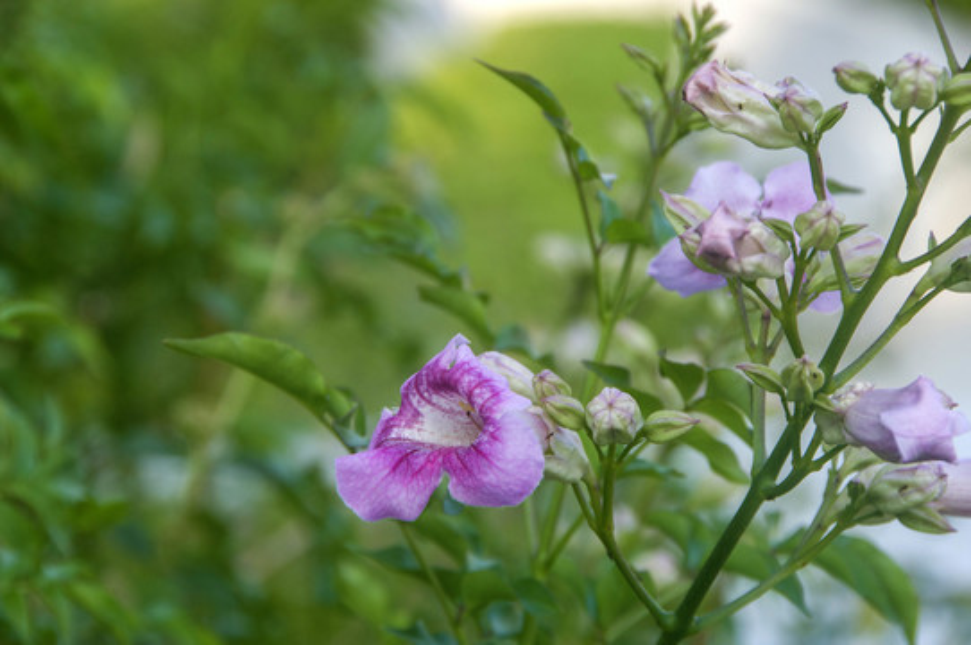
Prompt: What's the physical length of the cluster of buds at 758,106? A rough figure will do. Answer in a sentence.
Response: That's around 4 centimeters.

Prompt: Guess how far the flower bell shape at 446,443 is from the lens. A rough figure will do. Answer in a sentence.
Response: That's 54 centimeters.

